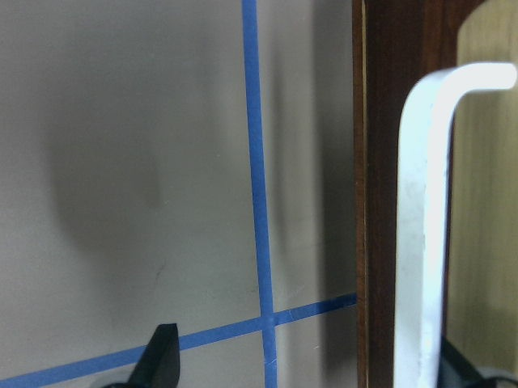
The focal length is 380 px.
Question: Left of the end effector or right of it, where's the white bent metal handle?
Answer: Right.

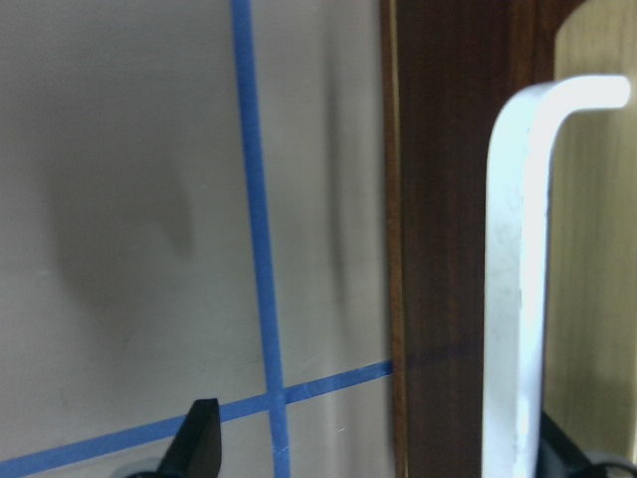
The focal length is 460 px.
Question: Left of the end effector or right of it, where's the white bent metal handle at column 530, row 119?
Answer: Right.

